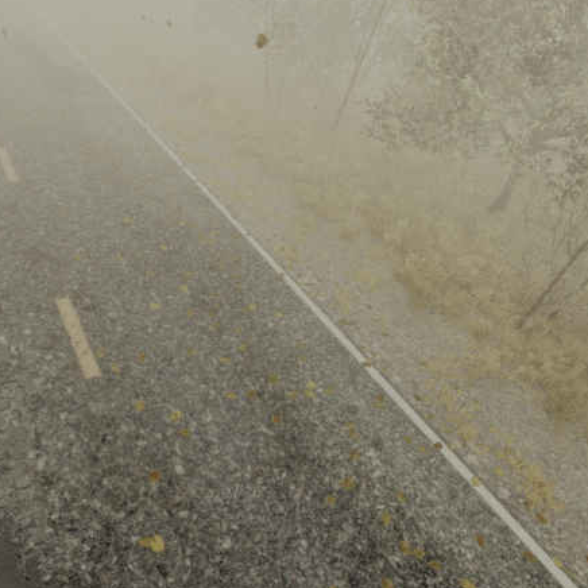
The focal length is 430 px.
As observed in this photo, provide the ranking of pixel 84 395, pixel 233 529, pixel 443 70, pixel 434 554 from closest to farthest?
pixel 233 529 → pixel 434 554 → pixel 84 395 → pixel 443 70

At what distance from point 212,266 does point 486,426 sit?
4.94 meters

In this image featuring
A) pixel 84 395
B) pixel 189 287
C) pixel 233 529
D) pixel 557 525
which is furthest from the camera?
pixel 189 287

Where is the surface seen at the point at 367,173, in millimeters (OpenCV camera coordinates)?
(2135, -3527, 13218)

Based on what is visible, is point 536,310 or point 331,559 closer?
point 331,559

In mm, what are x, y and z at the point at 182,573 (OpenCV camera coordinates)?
(-965, 2419, 3513)

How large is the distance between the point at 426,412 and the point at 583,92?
7400 mm

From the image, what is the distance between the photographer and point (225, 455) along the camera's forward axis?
4.53 metres

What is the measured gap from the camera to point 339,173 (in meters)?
13.1

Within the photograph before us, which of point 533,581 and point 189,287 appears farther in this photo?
point 189,287

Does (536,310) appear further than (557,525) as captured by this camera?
Yes

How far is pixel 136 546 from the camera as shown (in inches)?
141

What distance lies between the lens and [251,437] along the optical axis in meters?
4.80

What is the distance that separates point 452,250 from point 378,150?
5618mm

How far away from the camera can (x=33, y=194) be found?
7.57 m

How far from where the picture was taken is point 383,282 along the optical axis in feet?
28.9

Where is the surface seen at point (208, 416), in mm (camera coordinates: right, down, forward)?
(-1004, 1425, 4872)

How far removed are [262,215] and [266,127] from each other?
4.69 m

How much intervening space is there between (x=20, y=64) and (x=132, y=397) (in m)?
13.0

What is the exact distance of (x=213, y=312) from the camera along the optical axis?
6.38 metres

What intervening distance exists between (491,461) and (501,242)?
7.83m

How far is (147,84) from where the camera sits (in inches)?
595

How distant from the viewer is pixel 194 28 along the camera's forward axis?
2297 centimetres
